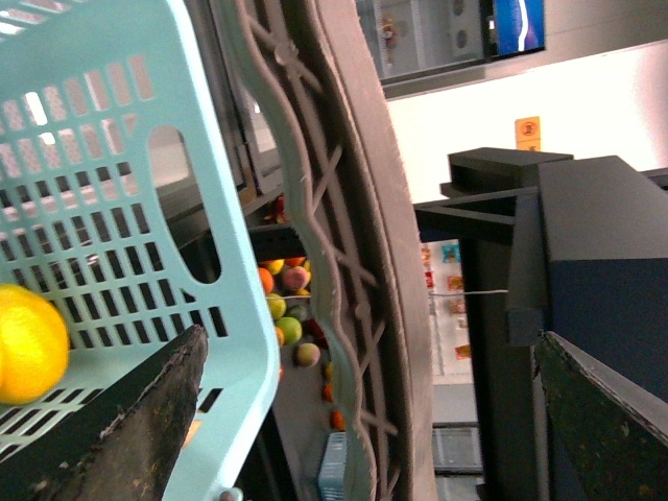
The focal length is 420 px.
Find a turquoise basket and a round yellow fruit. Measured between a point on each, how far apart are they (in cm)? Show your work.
Turquoise basket: pixel (126, 208), depth ≈ 28.3 cm
Round yellow fruit: pixel (29, 344), depth ≈ 26.5 cm
Difference in the image plane ≈ 10.5 cm
Depth difference = 28.3 - 26.5 = 1.8 cm
Total distance = √(difference in the image plane² + depth difference²) = √(10.5² + 1.8²) = 10.7 cm
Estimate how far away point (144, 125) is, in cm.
26.5
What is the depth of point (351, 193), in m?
0.08
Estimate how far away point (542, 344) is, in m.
0.10
